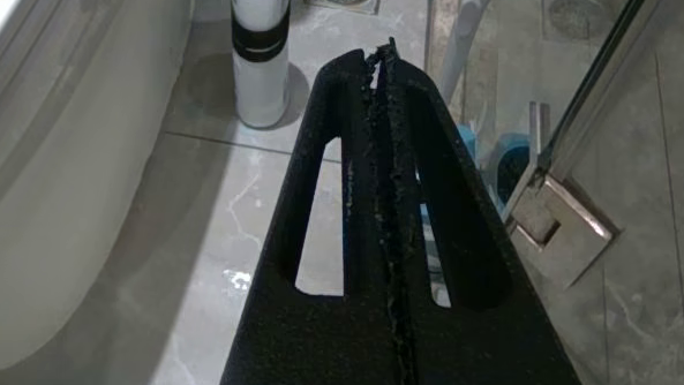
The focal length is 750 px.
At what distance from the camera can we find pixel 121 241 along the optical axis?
79.3 cm

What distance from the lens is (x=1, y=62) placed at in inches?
15.62

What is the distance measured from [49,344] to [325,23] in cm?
51.3

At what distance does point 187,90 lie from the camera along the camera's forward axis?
35.21 inches

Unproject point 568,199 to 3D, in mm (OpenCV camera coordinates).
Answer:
(144, 4, 490)

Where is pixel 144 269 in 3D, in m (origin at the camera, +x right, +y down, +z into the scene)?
(-0.209, 0.079, 0.786)

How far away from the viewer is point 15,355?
712 mm

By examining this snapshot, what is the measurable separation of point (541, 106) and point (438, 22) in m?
0.44

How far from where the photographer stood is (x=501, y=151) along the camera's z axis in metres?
0.61

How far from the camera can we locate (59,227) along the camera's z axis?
70.1cm

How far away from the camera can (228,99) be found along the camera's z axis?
89.6 centimetres

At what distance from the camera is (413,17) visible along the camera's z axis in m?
0.99

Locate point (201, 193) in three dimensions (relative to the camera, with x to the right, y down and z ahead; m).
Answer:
(-0.159, -0.001, 0.833)

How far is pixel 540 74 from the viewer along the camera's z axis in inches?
21.16

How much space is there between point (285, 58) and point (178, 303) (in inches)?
11.04

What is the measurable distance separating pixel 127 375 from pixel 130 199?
7.43 inches
